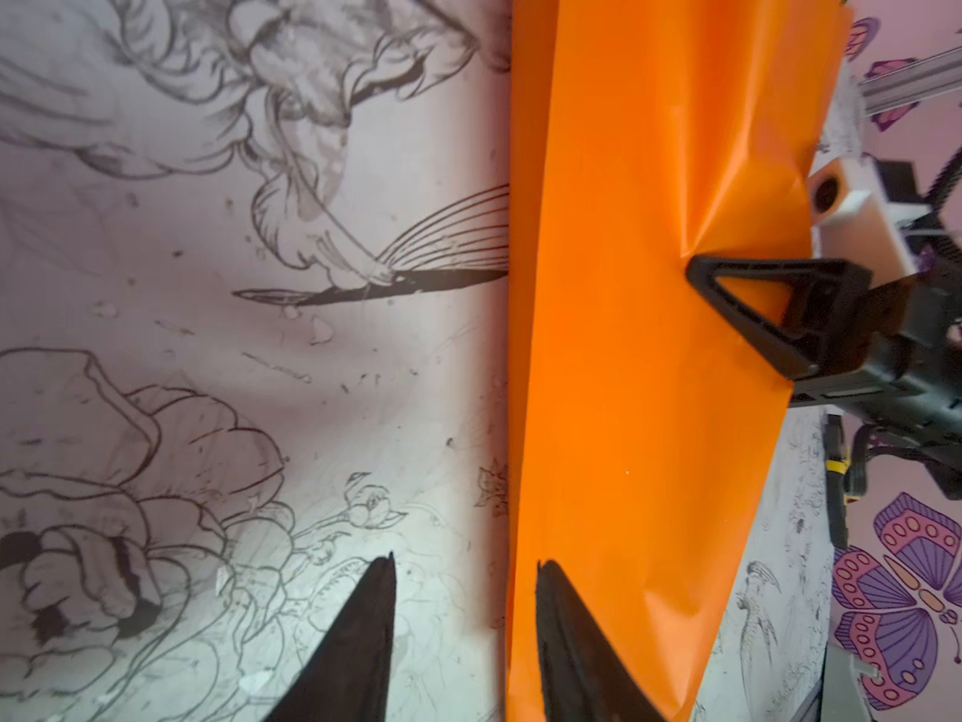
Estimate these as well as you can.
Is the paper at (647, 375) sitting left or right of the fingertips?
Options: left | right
right
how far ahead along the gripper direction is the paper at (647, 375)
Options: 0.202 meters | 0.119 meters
0.119 meters
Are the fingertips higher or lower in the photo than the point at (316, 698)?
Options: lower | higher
higher
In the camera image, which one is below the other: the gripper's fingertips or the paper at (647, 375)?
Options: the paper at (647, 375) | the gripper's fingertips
the gripper's fingertips
